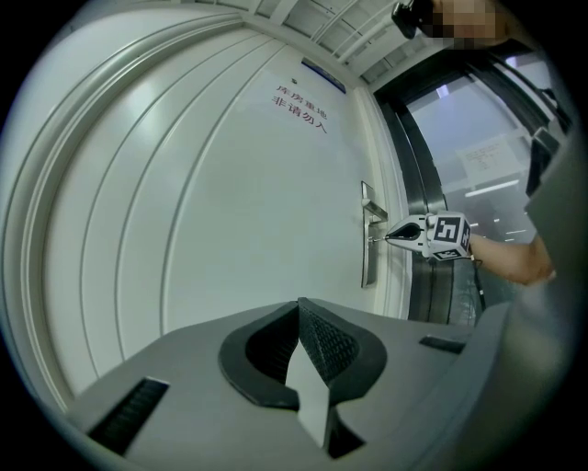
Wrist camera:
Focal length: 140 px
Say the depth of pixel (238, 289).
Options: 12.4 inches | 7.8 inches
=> 7.8 inches
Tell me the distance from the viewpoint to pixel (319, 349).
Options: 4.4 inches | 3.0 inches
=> 3.0 inches
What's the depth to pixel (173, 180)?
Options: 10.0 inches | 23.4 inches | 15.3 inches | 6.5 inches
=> 6.5 inches
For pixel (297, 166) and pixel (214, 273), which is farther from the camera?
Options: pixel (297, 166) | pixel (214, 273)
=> pixel (297, 166)
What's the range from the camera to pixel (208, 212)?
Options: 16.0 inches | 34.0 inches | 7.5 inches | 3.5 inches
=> 7.5 inches
